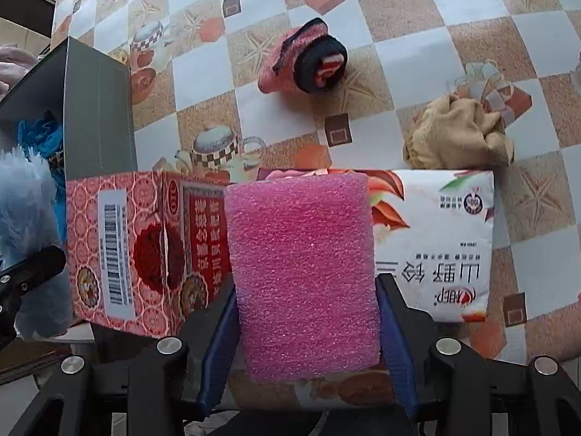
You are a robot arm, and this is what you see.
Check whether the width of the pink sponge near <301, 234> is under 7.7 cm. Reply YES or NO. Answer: YES
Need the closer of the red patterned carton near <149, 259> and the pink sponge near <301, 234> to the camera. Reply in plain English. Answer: Between the red patterned carton near <149, 259> and the pink sponge near <301, 234>, the one closer to the camera is the pink sponge.
